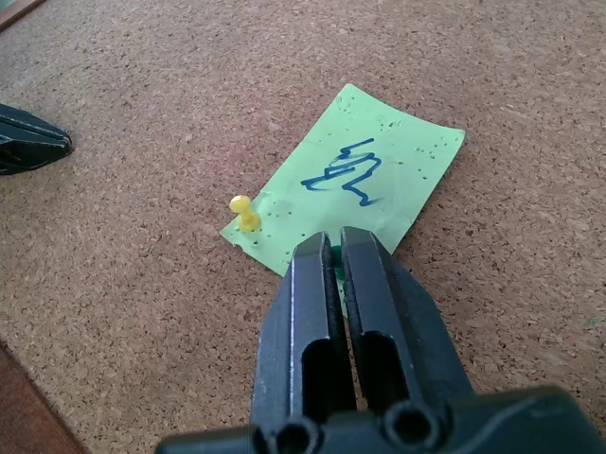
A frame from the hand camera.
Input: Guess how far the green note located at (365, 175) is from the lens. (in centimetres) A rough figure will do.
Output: Maybe 14 centimetres.
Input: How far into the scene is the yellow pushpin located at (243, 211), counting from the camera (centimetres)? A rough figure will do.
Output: I'd say 13 centimetres.
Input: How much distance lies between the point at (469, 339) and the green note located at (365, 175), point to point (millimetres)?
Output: I get 64 millimetres.
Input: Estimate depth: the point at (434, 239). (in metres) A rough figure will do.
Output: Around 0.12 metres.
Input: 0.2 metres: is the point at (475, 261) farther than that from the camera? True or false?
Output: False
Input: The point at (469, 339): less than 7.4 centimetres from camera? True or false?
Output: False
